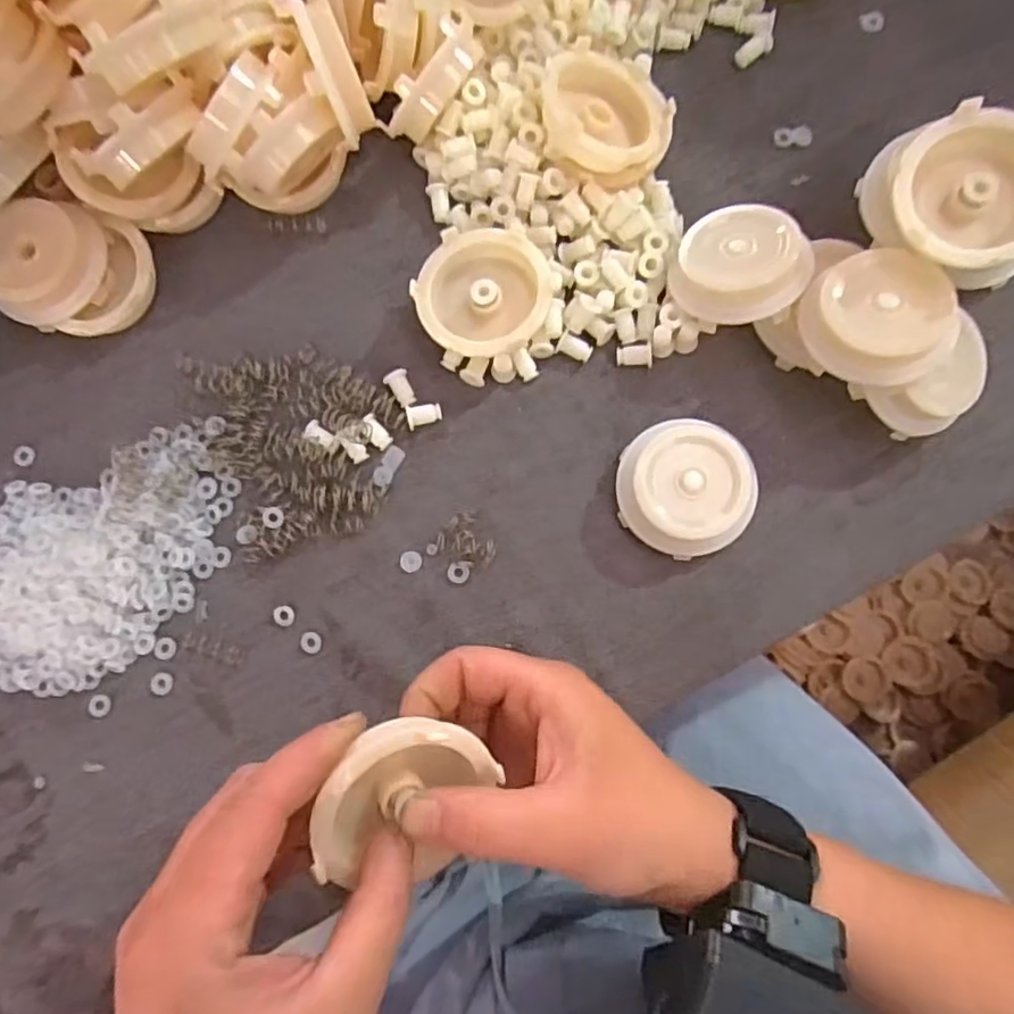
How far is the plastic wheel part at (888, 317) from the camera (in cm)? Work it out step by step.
Opposite edges: (796, 317), (960, 317)
Real size: about 6.4 cm
Size in the image = 960 - 796 = 164 px
Focal length: about 690 px
Distance from the camera = focal length * real size / size in the image = 690 * 6.4 / 164 = 26.9 cm
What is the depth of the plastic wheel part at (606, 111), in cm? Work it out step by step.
Opposite edges: (607, 54), (607, 189)
Real size: about 6.0 cm
Size in the image = 189 - 54 = 135 px
Distance from the camera = focal length * real size / size in the image = 690 * 6.0 / 135 = 30.7 cm
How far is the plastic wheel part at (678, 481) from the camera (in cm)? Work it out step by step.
Opposite edges: (615, 489), (759, 489)
Real size: about 6.1 cm
Size in the image = 759 - 615 = 144 px
Distance from the camera = focal length * real size / size in the image = 690 * 6.1 / 144 = 29.2 cm
